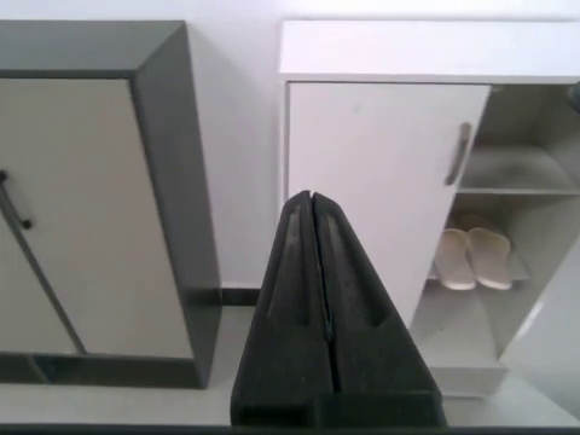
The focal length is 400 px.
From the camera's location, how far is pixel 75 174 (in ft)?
1.771

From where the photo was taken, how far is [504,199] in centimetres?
84.6

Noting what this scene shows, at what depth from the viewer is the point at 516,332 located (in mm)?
766

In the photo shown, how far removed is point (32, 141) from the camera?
511 mm

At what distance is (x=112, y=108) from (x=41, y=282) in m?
0.386

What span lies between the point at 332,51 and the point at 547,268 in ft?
1.664

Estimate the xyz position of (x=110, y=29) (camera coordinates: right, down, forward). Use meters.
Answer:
(-0.277, -0.288, 0.612)

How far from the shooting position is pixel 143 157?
0.519 meters

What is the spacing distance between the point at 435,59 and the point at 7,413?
42.71 inches

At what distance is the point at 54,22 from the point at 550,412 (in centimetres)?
124.6

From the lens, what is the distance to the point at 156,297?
697mm

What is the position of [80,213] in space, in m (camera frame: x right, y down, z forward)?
(-0.310, -0.006, 0.582)

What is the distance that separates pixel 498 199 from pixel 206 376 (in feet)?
2.445

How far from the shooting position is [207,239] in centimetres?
86.0

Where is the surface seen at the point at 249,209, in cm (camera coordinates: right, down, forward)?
(-9.5, -1.8, 90.7)

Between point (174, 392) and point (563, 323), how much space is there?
78.9 centimetres

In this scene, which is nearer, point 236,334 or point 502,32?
point 502,32

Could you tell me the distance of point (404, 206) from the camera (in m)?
0.568

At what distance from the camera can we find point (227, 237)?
962 millimetres

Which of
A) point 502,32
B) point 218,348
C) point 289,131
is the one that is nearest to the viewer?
point 289,131

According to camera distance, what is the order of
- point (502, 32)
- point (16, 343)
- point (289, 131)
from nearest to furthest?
point (289, 131) < point (502, 32) < point (16, 343)

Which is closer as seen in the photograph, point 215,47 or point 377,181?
point 377,181

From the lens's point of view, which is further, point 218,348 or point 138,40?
point 218,348
